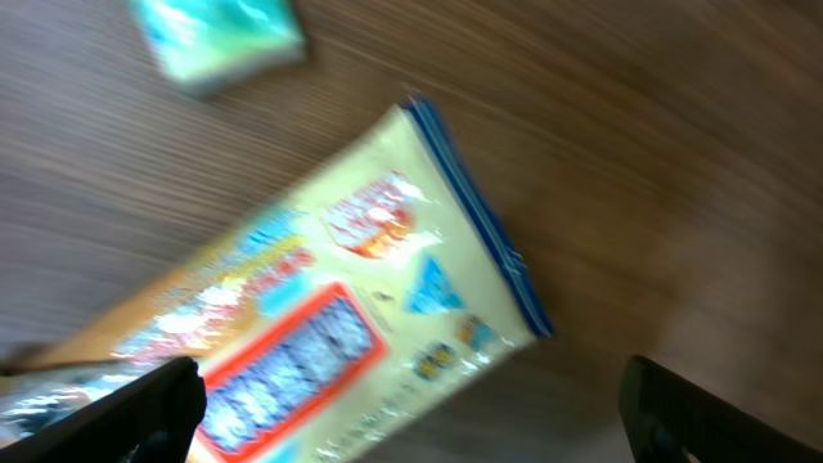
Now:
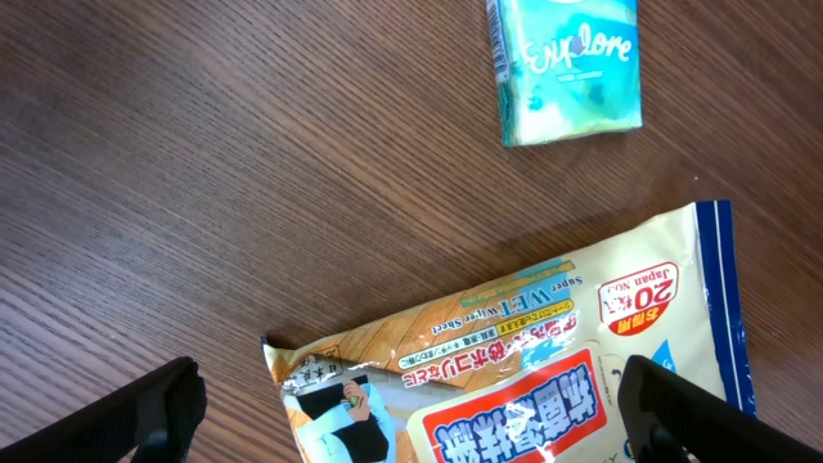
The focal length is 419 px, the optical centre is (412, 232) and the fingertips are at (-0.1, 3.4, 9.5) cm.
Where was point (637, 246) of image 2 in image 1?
[354, 161]
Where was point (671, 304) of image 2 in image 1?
[414, 212]
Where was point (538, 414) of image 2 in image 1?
[301, 362]
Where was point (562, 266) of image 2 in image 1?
[276, 200]
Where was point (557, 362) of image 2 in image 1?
[304, 302]
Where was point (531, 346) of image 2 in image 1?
[268, 293]
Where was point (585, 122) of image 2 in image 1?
[236, 47]
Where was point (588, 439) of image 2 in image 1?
[373, 372]
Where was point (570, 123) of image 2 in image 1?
[222, 51]
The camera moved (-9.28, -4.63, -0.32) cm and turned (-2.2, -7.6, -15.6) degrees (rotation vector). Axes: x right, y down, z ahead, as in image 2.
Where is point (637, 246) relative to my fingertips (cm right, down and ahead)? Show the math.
Same point in image 1: (354, 161)
Lens distortion: small
With the camera's turn undone = (354, 161) rotated by (2.2, 7.6, 15.6) degrees = (432, 139)
Disparity in x = 432 - 637 = -205 px
Pixels from centre = 432 - 412 = 20 px
Depth = (focal length · move right - pixels from centre · move ahead) / disparity = (419 · (-9.28) - 20 · (-0.32)) / (-205) = (-3888.32 - (-6.4)) / (-205) = -3881.92 / (-205) = 18.9 cm
Right of the camera = (x - centre x) · depth / focal length = (637 - 412) · 18.9 / 419 = 10.1 cm
Down from the camera = (y - centre y) · depth / focal length = (246 - 232) · 18.9 / 419 = 0.6 cm
Offset = (right, down, depth) - fingertips = (10.1, 0.6, 18.9) - (-0.1, 3.4, 9.5) = (10.2, -2.8, 9.4) cm
Between the fingers? no
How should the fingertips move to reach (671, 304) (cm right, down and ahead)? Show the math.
Same point in image 1: (414, 212)
Lens distortion: small
With the camera's turn undone = (414, 212) rotated by (2.2, 7.6, 15.6) degrees = (477, 205)
Disparity in x = 477 - 671 = -194 px
Pixels from centre = 477 - 412 = 65 px
Depth = (focal length · move right - pixels from centre · move ahead) / disparity = (419 · (-9.28) - 65 · (-0.32)) / (-194) = (-3888.32 - (-20.8)) / (-194) = -3867.52 / (-194) = 19.9 cm
Right of the camera ≈ 12.5 cm
Down from the camera ≈ 3.4 cm
Offset = (right, down, depth) - fingertips = (12.5, 3.4, 19.9) - (-0.1, 3.4, 9.5) = (12.6, 0.0, 10.4) cm
Between the fingers? no
